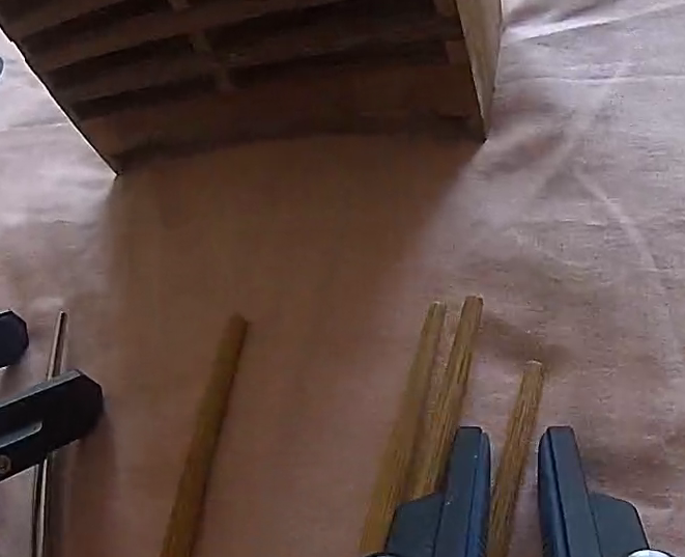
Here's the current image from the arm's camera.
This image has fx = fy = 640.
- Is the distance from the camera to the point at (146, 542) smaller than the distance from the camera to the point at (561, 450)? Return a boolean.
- False
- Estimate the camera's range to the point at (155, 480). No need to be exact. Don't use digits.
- Six inches.
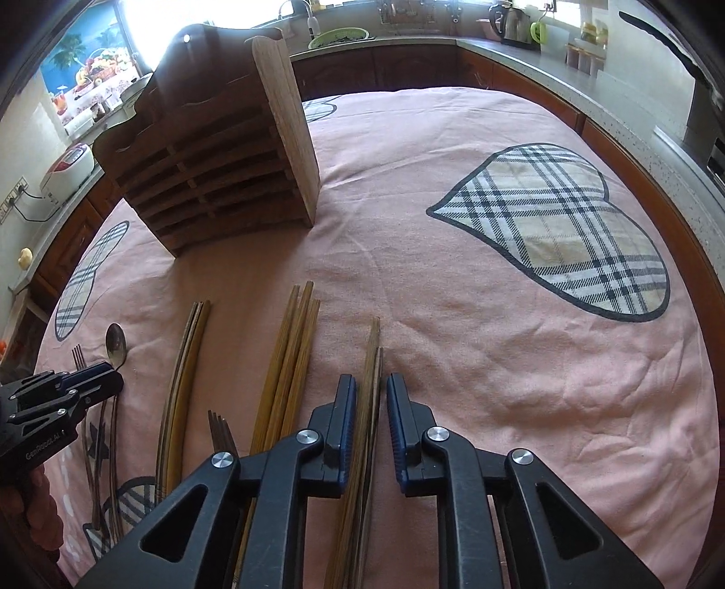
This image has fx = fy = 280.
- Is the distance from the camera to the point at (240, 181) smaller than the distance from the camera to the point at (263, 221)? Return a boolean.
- True
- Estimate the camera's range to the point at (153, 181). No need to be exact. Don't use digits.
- Five inches.
